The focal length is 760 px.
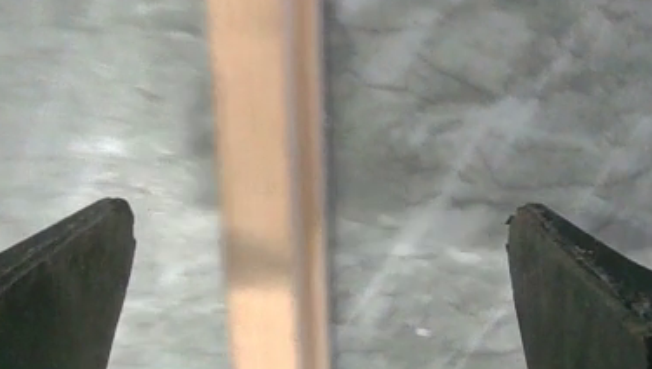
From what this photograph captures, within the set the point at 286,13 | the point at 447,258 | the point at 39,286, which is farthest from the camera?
the point at 447,258

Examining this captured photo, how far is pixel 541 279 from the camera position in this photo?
125 mm

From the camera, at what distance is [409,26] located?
0.16 metres

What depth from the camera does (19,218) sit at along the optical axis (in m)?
0.19

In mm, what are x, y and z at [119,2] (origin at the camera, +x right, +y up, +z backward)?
(-46, 40, -166)

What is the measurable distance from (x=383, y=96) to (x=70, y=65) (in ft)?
0.24

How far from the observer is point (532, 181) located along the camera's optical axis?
0.17 metres

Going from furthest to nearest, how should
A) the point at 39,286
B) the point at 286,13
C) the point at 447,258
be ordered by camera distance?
1. the point at 447,258
2. the point at 286,13
3. the point at 39,286

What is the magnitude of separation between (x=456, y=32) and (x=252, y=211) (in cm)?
6.2

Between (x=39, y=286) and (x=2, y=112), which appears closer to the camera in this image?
(x=39, y=286)

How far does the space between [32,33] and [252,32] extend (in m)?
0.05

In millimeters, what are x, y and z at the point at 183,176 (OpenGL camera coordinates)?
(-33, 2, -179)

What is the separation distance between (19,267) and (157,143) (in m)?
0.07

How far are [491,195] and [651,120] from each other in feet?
0.13

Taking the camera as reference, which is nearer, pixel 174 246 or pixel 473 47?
pixel 473 47

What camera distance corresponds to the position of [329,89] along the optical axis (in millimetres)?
168

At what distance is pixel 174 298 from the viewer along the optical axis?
0.19m

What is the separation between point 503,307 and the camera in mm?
183

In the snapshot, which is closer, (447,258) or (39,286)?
(39,286)

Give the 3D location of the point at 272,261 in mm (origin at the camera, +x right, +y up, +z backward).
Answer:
(-13, -18, -180)

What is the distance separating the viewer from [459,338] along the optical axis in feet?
0.61

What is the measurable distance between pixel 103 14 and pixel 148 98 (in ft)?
0.07

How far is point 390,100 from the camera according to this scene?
16.7 cm
